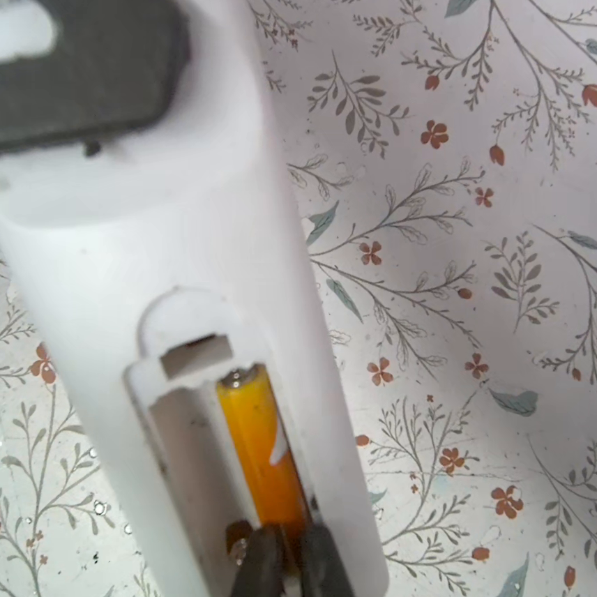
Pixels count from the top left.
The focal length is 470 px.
Q1. Compute the real length of the orange battery at pixel (245, 395). Use cm.
A1. Approximately 3.6 centimeters

